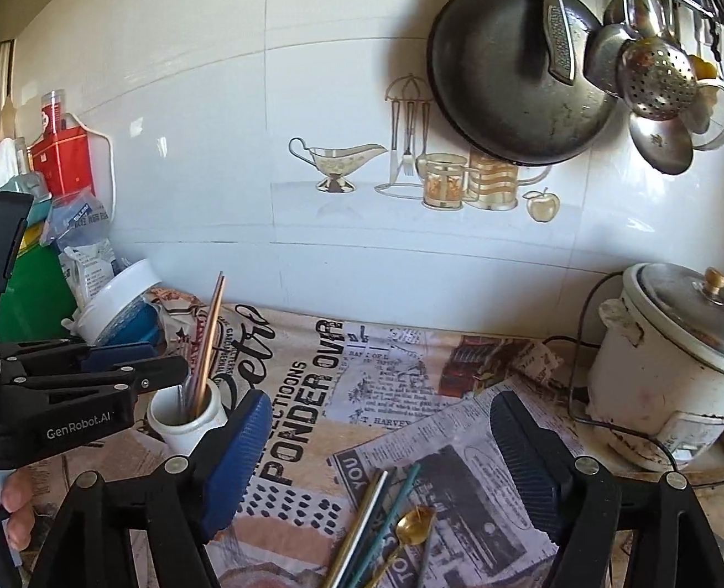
Tell me which of the newsprint-patterned cloth at [366, 386] and the gold spoon at [416, 521] sits nearer to the lens. Reply in plain English. Answer: That would be the gold spoon.
Tell me which of the point at [264, 289] and the point at [350, 163] sits nearer to the lens. Reply in plain English. Answer: That would be the point at [350, 163].
Tell me which of the point at [468, 568] and the point at [356, 424] sits nearer to the lens. Reply in plain English. Answer: That would be the point at [468, 568].
Find the distance between the white lid at [120, 303] and the camera. I need it in mm. Reply in plain English. Answer: The white lid at [120, 303] sits about 430 millimeters away.
Compute the depth of the point at [261, 148] in camera coordinates. I need it in mm. Reply in plain English. Answer: 442 millimeters or so.
the depth at the point at [522, 199] (mm)? Reply in plain English. Answer: 407 millimeters from the camera.
At what distance from the camera does the point at [121, 139] appear (mm)? Reply in plain English. Answer: About 461 millimeters.
